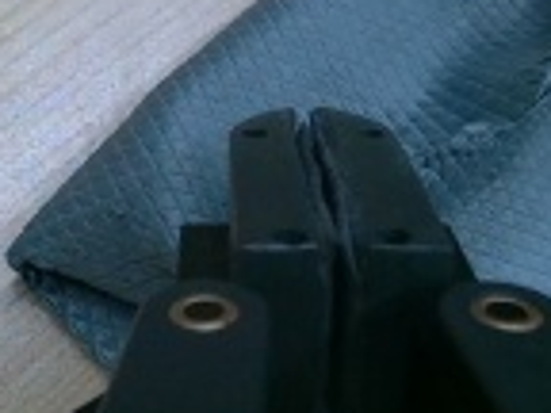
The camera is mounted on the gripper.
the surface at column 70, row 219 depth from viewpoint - 10 cm.
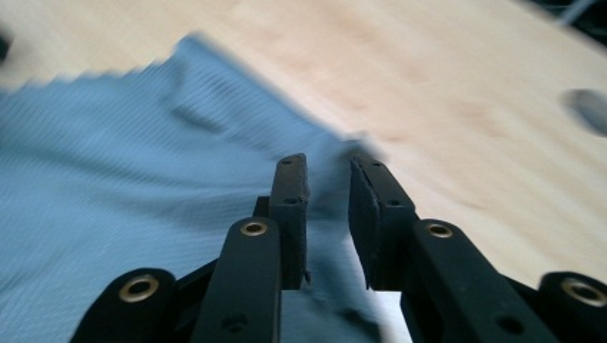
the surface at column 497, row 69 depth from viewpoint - 25 cm.
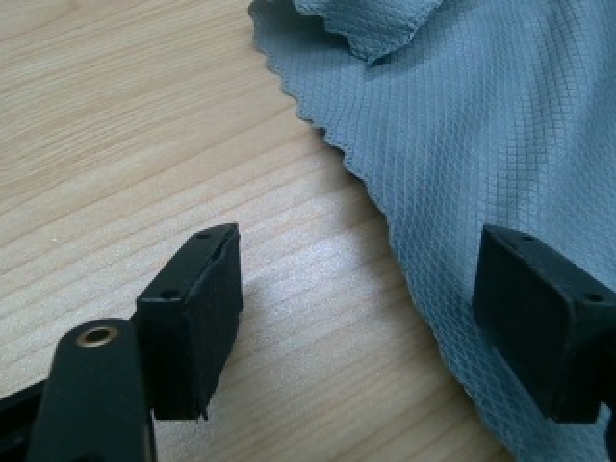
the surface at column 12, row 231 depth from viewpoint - 12 cm.
